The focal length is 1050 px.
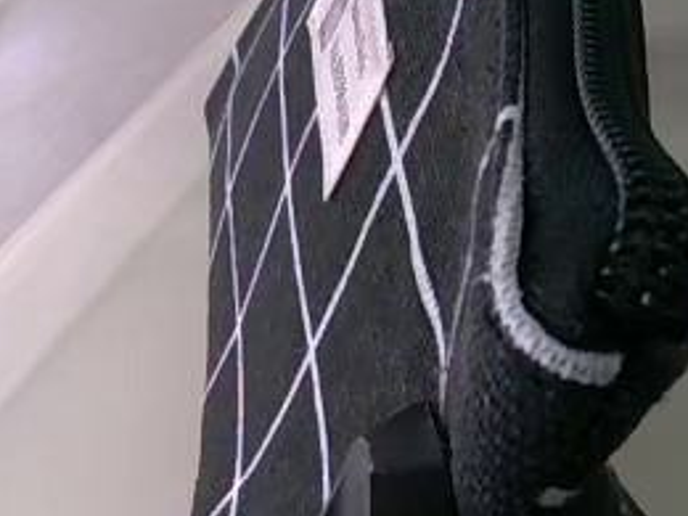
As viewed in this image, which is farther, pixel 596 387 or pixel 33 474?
pixel 33 474

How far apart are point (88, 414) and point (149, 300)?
42mm

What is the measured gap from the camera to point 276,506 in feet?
0.45

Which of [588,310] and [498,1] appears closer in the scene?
[588,310]

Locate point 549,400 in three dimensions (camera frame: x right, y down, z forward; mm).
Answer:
(13, 9, 64)

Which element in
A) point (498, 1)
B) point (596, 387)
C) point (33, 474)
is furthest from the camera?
point (33, 474)

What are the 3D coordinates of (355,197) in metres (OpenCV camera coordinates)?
(0.002, -0.008, 0.147)

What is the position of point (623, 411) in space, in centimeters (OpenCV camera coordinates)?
(1.7, 1.0, 6.4)

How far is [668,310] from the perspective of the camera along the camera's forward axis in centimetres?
6.3

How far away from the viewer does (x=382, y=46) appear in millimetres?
152

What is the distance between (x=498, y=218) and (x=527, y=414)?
16 millimetres

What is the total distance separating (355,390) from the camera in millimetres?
126

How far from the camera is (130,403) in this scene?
9.42 inches

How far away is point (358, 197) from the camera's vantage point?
0.15 metres

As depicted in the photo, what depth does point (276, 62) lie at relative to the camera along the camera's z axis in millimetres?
211

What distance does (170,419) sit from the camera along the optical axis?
0.751 feet

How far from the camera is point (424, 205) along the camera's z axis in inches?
4.85

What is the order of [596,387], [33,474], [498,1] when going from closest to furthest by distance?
[596,387] → [498,1] → [33,474]

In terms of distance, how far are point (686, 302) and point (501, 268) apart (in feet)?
0.04

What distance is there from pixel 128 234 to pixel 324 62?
144mm

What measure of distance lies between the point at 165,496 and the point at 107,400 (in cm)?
4.2
